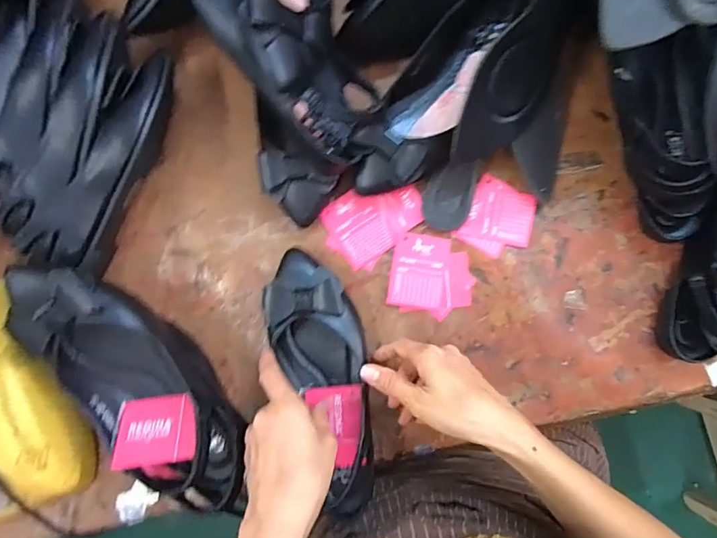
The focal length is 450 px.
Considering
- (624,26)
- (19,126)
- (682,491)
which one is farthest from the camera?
(682,491)

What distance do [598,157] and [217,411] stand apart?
45.2 centimetres

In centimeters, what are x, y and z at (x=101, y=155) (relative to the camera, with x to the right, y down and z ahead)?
(-22.5, -10.1, 44.3)

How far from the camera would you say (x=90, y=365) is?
17.37 inches

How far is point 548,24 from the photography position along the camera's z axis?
1.279ft

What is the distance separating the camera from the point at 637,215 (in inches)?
17.39

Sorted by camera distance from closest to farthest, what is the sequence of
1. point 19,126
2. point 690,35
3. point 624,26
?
point 624,26, point 690,35, point 19,126

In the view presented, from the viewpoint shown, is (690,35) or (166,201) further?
(166,201)

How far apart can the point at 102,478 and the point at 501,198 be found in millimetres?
492

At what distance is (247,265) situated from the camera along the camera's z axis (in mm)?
488

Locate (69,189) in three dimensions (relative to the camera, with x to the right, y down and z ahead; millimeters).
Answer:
(-254, -71, 447)

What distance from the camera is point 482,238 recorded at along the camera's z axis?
0.458 meters

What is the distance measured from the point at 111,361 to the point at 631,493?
1.199 meters

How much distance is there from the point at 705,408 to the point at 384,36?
89.7 centimetres

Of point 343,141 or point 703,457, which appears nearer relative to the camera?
point 343,141

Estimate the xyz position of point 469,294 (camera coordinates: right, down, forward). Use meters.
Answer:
(0.116, 0.026, 0.455)

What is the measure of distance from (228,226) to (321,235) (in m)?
0.098

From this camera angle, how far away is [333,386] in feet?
1.503

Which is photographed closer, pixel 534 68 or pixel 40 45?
pixel 534 68

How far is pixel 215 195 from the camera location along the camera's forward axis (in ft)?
1.648

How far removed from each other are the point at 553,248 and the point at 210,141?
378 millimetres

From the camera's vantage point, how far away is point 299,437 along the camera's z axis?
0.369 meters

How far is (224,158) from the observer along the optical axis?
0.506m
